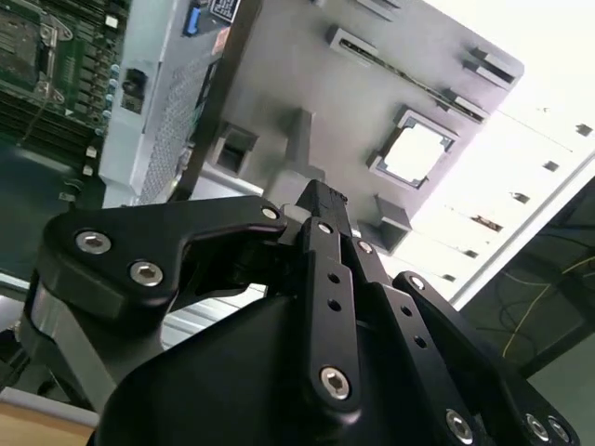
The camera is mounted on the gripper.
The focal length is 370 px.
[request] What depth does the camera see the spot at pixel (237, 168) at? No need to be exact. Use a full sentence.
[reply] In this image, the depth of the spot at pixel (237, 168) is roughly 33 cm.
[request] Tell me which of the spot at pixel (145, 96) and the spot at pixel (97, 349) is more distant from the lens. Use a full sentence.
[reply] Of the spot at pixel (145, 96) and the spot at pixel (97, 349), the one farther from the camera is the spot at pixel (145, 96).
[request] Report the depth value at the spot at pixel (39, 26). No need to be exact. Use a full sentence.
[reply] In this image, the depth of the spot at pixel (39, 26) is roughly 29 cm.
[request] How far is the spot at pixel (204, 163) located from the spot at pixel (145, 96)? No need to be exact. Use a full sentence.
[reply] Going straight from the spot at pixel (204, 163) to the spot at pixel (145, 96) covers 20 cm.
